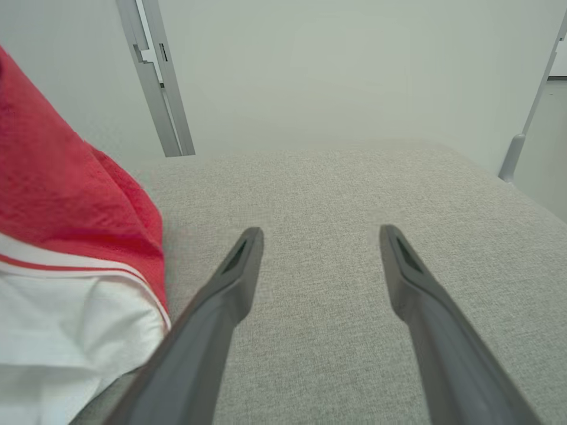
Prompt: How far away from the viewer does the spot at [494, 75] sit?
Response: It's 0.721 m away.

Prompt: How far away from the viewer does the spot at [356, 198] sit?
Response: It's 0.328 m away.

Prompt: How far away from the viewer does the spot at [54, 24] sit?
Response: It's 0.605 m away.

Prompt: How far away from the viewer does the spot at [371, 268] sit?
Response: It's 0.242 m away.

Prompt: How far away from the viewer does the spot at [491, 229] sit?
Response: It's 0.277 m away.

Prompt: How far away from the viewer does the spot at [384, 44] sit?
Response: It's 0.664 m away.

